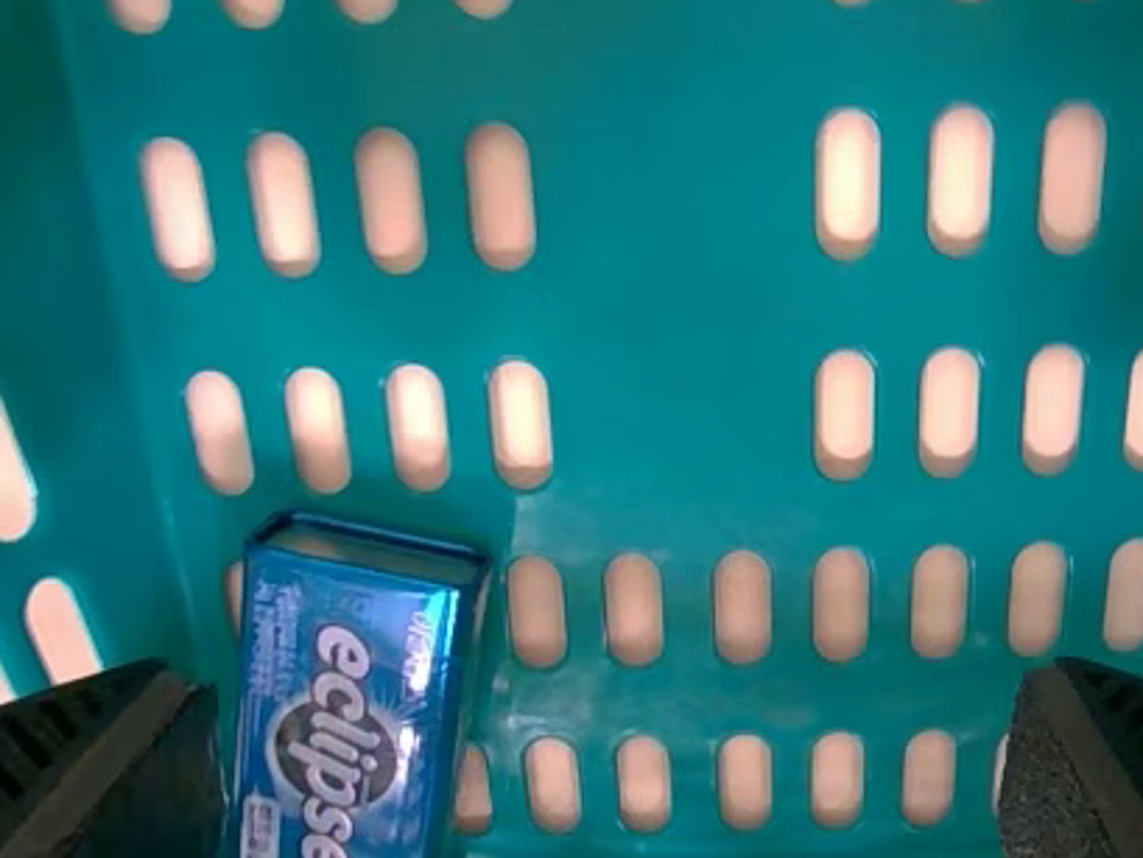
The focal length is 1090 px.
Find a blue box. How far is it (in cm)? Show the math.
Position in the image: (361, 624)
Opposite edges: (238, 718), (456, 751)
Span in pixels = √((456 - 238)² + (751 - 718)²) = 220 px
Physical span ≈ 3.9 cm
Depth = focal length × physical span / span in pixels = 1090 × 3.9 / 220 = 19.3 cm
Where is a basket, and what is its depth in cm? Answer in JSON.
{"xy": [876, 325], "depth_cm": 18.3}
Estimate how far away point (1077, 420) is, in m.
0.189
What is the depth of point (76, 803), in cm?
9.1
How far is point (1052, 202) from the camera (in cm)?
17.5
